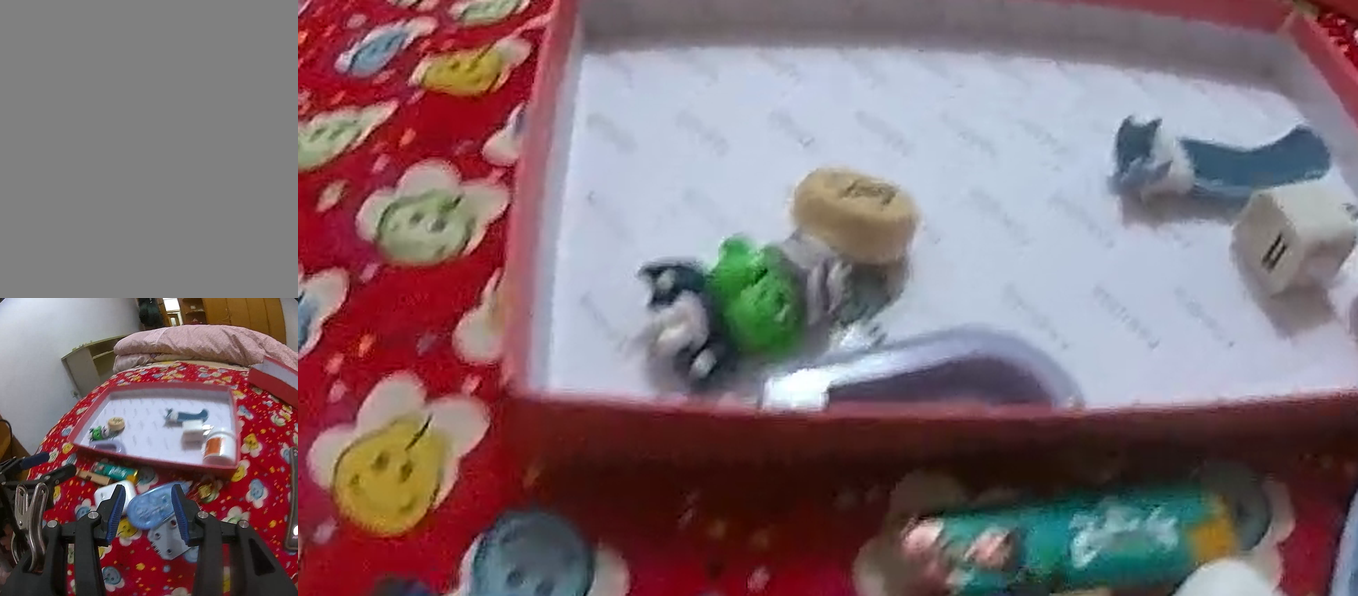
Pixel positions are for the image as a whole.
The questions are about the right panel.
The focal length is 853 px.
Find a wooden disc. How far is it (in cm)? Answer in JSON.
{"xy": [853, 212], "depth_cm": 19.7}
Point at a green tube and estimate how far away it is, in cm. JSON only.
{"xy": [1075, 534], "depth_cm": 16.2}
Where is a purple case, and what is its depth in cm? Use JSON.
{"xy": [933, 375], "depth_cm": 17.9}
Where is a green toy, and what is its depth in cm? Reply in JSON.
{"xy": [742, 286], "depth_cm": 18.7}
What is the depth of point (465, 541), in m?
0.174
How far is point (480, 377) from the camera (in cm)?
19.7
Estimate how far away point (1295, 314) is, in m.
0.208
